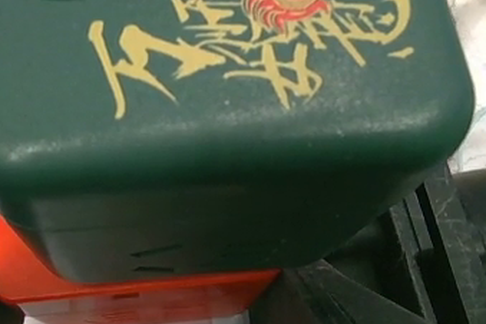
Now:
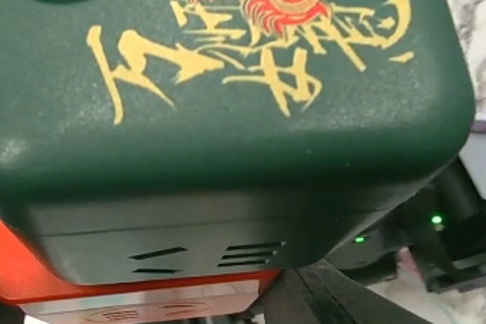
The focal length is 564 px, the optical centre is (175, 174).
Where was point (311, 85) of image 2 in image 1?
moved
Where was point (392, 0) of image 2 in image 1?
moved
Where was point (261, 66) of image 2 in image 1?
moved
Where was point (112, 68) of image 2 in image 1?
moved
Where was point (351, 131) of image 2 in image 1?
moved
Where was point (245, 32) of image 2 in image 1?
moved
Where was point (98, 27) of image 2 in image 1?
moved
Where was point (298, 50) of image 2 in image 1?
moved
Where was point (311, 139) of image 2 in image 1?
moved
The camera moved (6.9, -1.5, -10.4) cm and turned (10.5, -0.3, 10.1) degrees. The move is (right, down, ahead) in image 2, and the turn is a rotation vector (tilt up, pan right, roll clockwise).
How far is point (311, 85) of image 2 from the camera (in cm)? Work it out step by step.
In image 1: it moved, so can't triangulate
Depth by eye: about 5.6 cm
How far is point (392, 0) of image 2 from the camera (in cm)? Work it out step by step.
In image 1: it moved, so can't triangulate
Depth by eye: about 5.9 cm
